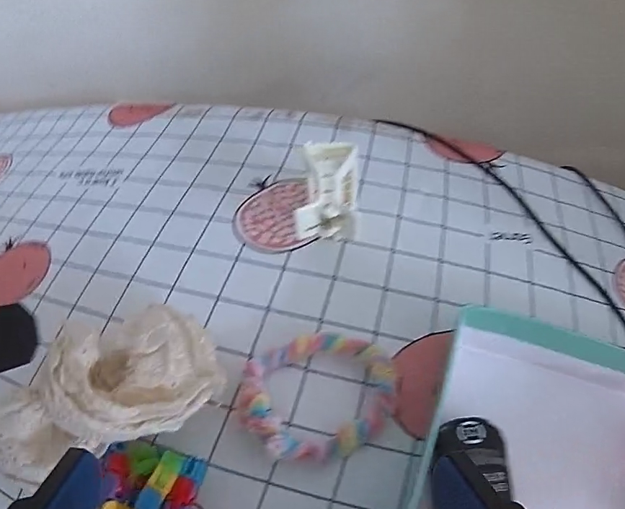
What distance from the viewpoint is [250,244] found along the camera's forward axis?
0.268m

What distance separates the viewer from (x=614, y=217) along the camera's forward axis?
0.286 meters

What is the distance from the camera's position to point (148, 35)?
0.425 metres

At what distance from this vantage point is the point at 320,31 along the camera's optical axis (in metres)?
0.386

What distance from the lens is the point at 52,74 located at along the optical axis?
48.2 centimetres

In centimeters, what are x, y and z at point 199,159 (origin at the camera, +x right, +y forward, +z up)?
(-8.6, 33.2, 7.6)

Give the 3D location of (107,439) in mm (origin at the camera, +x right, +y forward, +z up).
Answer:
(-77, 143, -68)

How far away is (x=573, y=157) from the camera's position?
0.387 metres

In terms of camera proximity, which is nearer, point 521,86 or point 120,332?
point 120,332

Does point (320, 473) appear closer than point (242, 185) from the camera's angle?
Yes

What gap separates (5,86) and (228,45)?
1.227 ft

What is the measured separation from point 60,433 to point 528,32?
43.5 cm

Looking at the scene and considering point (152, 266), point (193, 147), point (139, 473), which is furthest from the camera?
point (193, 147)

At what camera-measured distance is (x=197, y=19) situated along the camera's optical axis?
0.400 m

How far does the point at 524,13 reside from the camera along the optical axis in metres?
0.311

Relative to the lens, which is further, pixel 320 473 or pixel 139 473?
pixel 320 473

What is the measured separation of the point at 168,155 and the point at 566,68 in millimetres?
356

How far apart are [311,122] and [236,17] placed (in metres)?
0.152

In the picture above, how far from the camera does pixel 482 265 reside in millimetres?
255

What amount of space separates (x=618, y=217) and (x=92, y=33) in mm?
553

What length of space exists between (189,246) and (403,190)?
0.482 ft

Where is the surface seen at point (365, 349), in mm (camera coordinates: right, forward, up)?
(25, 203, -44)

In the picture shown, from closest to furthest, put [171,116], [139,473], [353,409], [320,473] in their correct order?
[139,473], [320,473], [353,409], [171,116]
